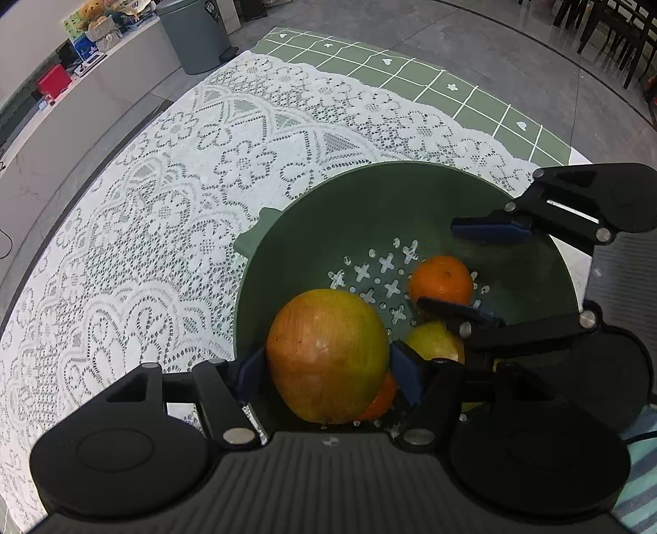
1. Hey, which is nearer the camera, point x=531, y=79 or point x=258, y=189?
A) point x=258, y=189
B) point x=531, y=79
A)
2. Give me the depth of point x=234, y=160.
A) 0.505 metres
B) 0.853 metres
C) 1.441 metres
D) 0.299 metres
D)
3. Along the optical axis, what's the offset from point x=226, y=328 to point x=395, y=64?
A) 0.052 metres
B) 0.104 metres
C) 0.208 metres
B)
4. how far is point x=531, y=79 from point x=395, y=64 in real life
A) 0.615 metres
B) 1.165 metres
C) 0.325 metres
B)
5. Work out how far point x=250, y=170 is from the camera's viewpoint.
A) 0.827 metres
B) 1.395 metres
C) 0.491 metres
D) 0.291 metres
D)
